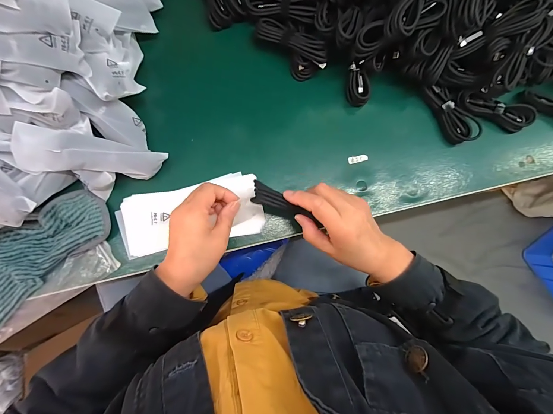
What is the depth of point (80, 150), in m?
0.317
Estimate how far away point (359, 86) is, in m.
0.380
